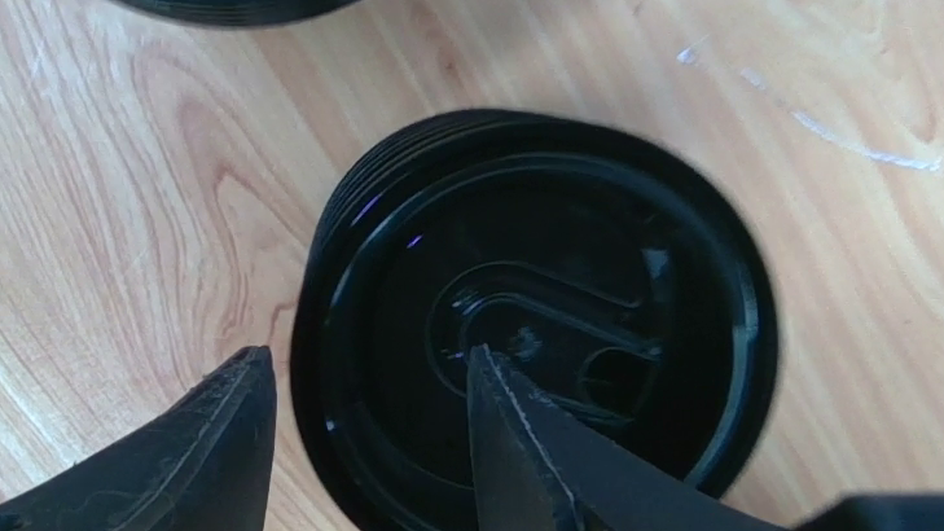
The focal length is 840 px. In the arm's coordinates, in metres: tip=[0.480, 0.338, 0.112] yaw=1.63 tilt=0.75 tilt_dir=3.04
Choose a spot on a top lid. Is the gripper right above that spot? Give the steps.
Top lid: at (567, 324)
Where the gripper would land: (365, 360)
Offset right in the picture ≈ 0.041 m
Offset up in the picture ≈ 0.004 m
Picture right, in the arm's axes = (cos(yaw), sin(yaw)) = (cos(1.63), sin(1.63)) = (-0.059, 0.998)
Picture up, in the arm's axes = (-sin(yaw), cos(yaw)) = (-0.998, -0.059)
Move = offset right × picture right + offset up × picture up = 0.041 × (-0.059, 0.998) + 0.004 × (-0.998, -0.059) = (-0.006, 0.041) m
Target = tip + move = (0.480, 0.338) + (-0.006, 0.041) = (0.474, 0.379) m
Distance to move = √((-0.006)² + 0.041²) = 0.041 m
Lined up (within 0.02 m)? 0.041 ≥ 0.02, so no
